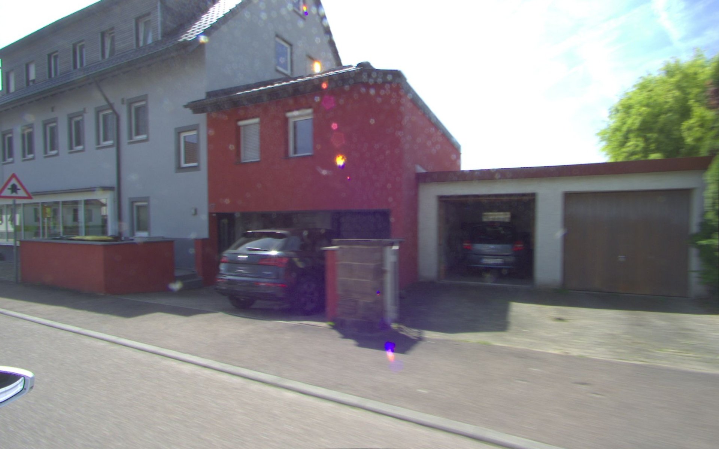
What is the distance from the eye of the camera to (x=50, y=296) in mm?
8316

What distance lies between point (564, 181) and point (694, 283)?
10.0 feet

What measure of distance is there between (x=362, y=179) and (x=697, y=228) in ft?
22.3

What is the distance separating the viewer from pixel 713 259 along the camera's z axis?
6540mm

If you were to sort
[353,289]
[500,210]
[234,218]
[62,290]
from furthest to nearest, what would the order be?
1. [500,210]
2. [234,218]
3. [62,290]
4. [353,289]

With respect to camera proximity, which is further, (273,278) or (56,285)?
(56,285)

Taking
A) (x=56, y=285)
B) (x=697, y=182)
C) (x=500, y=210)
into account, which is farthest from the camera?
(x=500, y=210)

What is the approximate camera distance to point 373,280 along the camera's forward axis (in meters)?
5.08

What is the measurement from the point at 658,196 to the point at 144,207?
14.5m

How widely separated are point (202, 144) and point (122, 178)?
13.6 ft

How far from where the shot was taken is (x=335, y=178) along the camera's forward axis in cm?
894

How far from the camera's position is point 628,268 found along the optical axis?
7.78m

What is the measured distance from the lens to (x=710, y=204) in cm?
700

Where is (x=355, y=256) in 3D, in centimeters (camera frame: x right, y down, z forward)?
(-6, 34, 520)

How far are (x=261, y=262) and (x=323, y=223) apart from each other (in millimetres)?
4898

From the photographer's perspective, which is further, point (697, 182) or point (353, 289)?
point (697, 182)

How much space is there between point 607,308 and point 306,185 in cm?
693

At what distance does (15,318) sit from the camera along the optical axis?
6610 millimetres

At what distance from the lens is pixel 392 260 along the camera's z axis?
5302 mm

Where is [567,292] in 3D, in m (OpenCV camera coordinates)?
(4.50, 1.27, 7.98)

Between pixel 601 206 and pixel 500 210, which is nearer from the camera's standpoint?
pixel 601 206

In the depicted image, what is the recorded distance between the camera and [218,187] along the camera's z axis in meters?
10.8

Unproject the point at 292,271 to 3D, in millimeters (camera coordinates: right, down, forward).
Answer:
(-1218, 690, 6616)
